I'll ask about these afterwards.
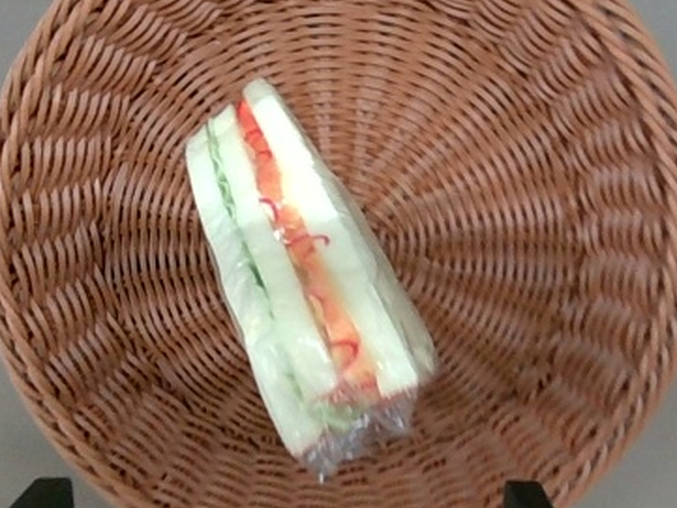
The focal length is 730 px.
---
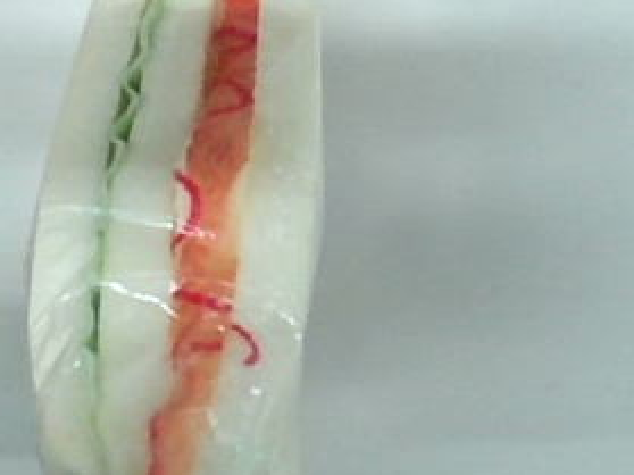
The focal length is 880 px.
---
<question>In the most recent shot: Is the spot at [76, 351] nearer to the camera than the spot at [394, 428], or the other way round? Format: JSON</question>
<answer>{"answer": "spot at [76, 351]"}</answer>
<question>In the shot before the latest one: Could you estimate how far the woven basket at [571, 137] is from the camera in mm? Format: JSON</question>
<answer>{"answer_mm": 317}</answer>
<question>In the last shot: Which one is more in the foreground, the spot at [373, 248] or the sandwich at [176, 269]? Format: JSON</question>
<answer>{"answer": "sandwich at [176, 269]"}</answer>
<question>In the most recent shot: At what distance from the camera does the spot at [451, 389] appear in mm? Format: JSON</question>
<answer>{"answer_mm": 315}</answer>
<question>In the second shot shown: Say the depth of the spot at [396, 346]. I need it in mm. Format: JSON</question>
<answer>{"answer_mm": 306}</answer>
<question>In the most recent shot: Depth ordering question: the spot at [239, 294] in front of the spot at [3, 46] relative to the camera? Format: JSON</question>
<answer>{"answer": true}</answer>
